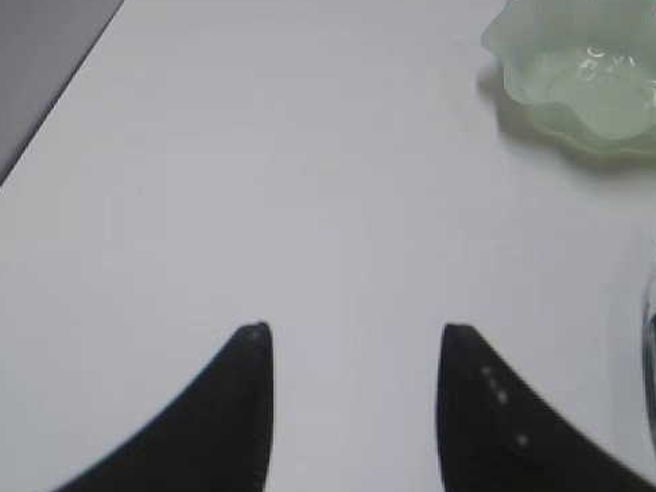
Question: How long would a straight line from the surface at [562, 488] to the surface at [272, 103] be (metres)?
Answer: 0.50

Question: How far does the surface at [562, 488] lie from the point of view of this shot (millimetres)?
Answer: 72

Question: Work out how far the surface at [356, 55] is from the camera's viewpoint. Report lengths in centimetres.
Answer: 59

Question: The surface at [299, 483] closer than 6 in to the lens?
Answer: no

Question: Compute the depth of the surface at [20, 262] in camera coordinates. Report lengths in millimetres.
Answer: 438

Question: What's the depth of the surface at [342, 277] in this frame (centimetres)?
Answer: 44

